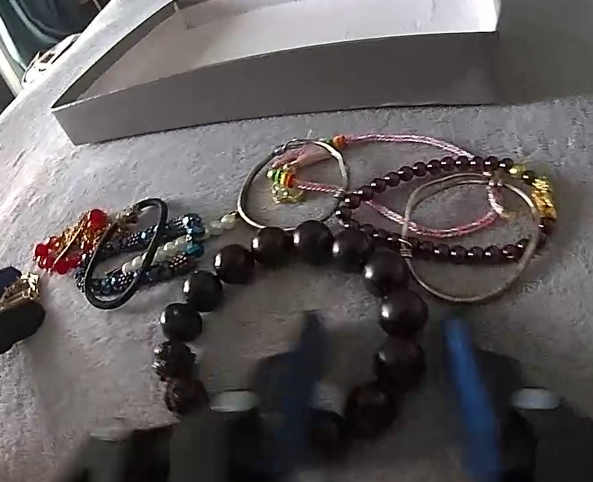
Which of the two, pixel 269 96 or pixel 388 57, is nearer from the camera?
pixel 388 57

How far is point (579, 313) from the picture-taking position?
0.10m

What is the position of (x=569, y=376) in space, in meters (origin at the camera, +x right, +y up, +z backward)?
(0.070, -0.038, -0.089)

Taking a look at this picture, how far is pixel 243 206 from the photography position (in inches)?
6.81

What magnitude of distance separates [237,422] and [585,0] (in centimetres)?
33.5

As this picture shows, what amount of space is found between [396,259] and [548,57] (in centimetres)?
15.6

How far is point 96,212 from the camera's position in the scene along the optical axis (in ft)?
0.67

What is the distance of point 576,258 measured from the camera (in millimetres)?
108

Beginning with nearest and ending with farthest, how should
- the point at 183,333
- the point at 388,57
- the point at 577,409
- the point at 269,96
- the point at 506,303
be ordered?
the point at 577,409, the point at 506,303, the point at 183,333, the point at 388,57, the point at 269,96

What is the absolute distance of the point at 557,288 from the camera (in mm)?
105

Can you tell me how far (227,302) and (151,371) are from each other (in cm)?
3.8

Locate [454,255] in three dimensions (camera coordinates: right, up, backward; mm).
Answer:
(49, -5, -124)

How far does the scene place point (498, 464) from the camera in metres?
0.06

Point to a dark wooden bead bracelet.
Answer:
(296, 312)

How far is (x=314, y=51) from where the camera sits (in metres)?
0.17

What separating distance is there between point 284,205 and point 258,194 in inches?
0.62

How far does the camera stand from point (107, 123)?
0.813 feet
